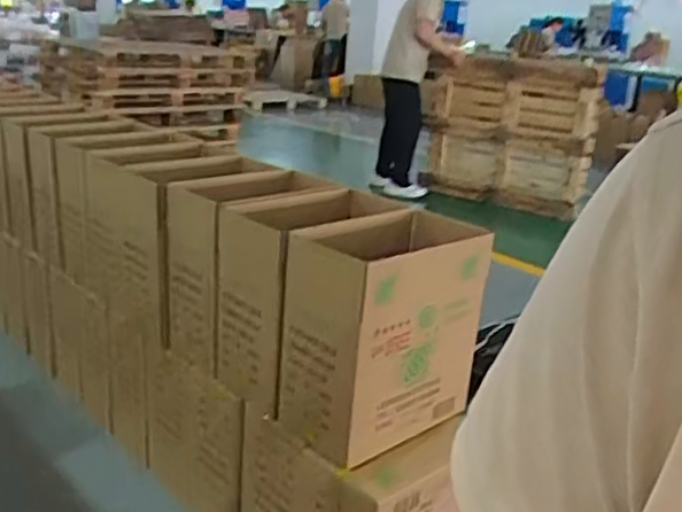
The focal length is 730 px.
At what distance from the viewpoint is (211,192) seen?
1.549 metres

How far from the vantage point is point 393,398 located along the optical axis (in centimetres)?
126.6

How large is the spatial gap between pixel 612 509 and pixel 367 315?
88.7 centimetres

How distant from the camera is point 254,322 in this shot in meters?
1.352

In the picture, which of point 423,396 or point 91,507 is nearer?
point 423,396

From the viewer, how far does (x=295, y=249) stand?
1236mm

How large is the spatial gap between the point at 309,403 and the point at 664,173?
3.630ft

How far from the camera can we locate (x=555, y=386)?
0.279 m

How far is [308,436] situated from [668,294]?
1.145 meters

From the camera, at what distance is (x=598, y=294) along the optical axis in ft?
0.823

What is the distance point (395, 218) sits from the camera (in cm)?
136.4

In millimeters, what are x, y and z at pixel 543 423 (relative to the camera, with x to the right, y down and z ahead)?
(80, 66, 286)

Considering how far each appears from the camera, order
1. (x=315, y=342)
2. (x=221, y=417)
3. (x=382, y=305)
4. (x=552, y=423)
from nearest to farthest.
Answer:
(x=552, y=423)
(x=382, y=305)
(x=315, y=342)
(x=221, y=417)

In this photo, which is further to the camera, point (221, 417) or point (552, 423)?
point (221, 417)

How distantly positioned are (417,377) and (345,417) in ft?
0.490

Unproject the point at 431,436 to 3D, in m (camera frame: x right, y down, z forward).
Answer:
(0.169, 0.339, 1.363)

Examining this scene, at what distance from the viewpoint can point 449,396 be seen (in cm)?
138.2

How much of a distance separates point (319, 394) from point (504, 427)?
0.939 m

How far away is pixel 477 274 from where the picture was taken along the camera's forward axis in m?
1.342

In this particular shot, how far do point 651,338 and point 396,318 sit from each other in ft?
3.216

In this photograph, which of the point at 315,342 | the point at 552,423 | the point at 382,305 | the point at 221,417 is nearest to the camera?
the point at 552,423

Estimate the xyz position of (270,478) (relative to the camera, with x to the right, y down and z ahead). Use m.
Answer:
(-0.139, 0.436, 1.427)

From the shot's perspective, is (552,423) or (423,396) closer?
(552,423)
